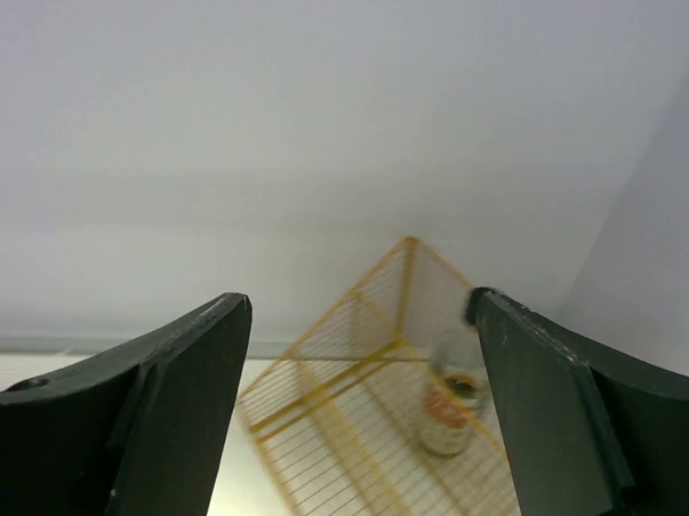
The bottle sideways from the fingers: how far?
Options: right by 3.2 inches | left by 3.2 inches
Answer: right by 3.2 inches
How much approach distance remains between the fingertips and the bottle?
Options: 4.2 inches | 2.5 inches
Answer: 2.5 inches
